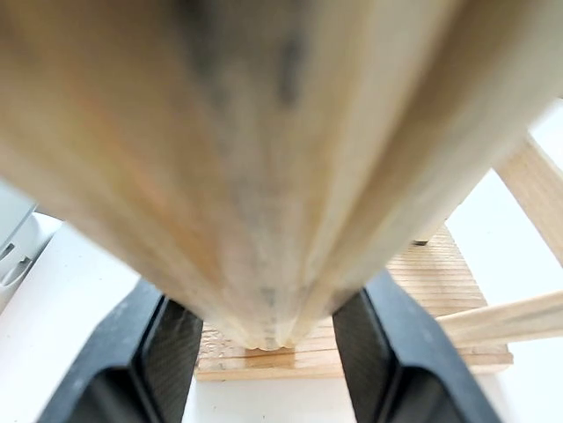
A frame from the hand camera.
How far is pixel 249,352 from where the picture was taken?
I'd estimate 17.7 centimeters.
What is the depth value of pixel 152,18?
2.7 centimeters from the camera.
What's the camera's distance to pixel 49,201?
It's roughly 4.0 centimeters from the lens.
